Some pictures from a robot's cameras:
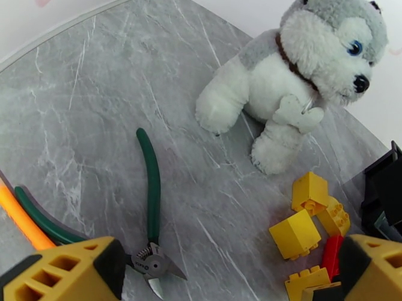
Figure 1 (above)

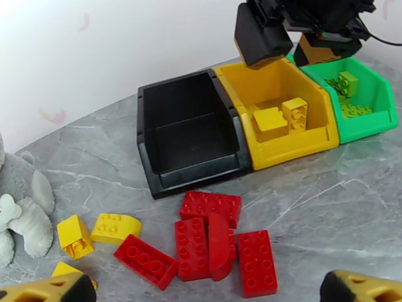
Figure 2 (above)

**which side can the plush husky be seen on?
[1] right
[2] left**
2

